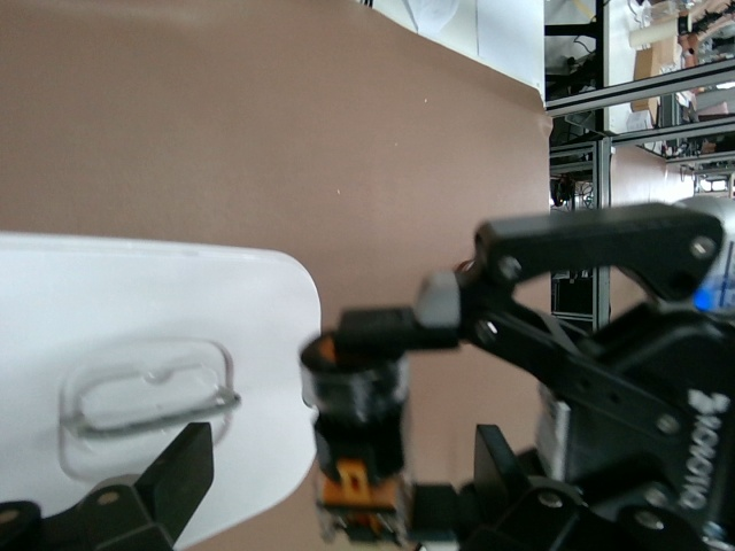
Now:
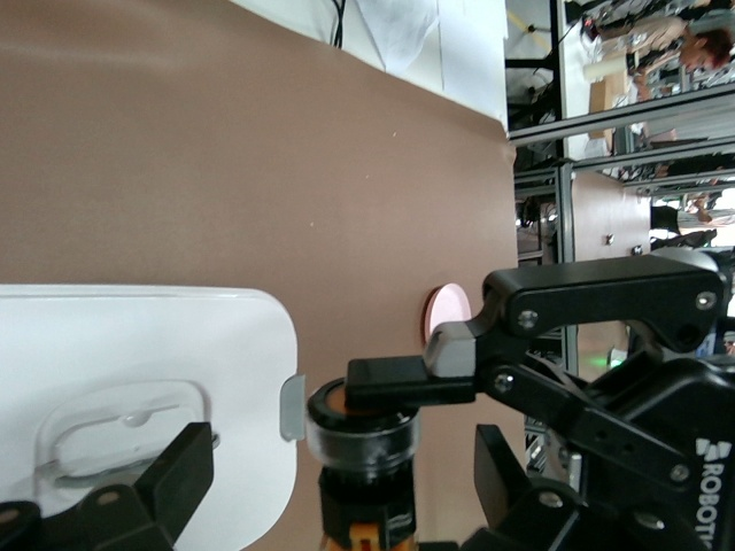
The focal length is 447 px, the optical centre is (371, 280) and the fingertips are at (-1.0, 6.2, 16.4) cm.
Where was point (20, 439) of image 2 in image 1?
[44, 389]
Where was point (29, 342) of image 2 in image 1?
[52, 295]
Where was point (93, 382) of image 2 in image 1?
[116, 338]
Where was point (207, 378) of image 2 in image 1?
[229, 339]
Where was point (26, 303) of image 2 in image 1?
[49, 255]
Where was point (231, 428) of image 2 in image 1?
[253, 391]
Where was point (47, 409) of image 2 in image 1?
[71, 362]
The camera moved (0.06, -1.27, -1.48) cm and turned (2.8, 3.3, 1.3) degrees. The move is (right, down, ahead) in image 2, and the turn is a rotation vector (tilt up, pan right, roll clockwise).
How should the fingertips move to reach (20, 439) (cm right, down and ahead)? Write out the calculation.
In image 1: (44, 389)
Lens distortion: small
Without the rotation = (44, 389) rotated by (-2.8, -3.3, -1.3) degrees = (1, 426)
Parallax in x = 1 - 20 = -19 px
Pixels from centre = 1 - 371 = -370 px
Depth = (focal length * move right - pixels from centre * move ahead) / parallax = (447 * 0.06 - (-370) * (-1.48)) / (-19) = (26.82 - 547.6) / (-19) = -520.78 / (-19) = 27.4 cm
Right of the camera ≈ -21.8 cm
Down from the camera ≈ 9.8 cm
From the fingertips = (right, down, depth) - fingertips = (-21.8, 9.8, 27.4) - (-1.0, 6.2, 16.4) = (-20.8, 3.6, 11.0) cm
If I closed now, would that point be between the fingertips? no
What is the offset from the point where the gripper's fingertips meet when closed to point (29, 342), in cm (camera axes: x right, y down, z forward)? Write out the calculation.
In image 1: (52, 295)
Lens distortion: small
Without the rotation = (52, 295) rotated by (-2.8, -3.3, -1.3) degrees = (11, 326)
Parallax in x = 11 - 29 = -18 px
Pixels from centre = 11 - 371 = -360 px
Depth = (focal length * move right - pixels from centre * move ahead) / parallax = (447 * 0.06 - (-360) * (-1.48)) / (-18) = (26.82 - 532.8) / (-18) = -505.98 / (-18) = 28.1 cm
Right of the camera ≈ -21.8 cm
Down from the camera ≈ 4.0 cm
From the fingertips = (right, down, depth) - fingertips = (-21.8, 4.0, 28.1) - (-1.0, 6.2, 16.4) = (-20.8, -2.2, 11.7) cm
If I closed now, would that point be between the fingertips? no
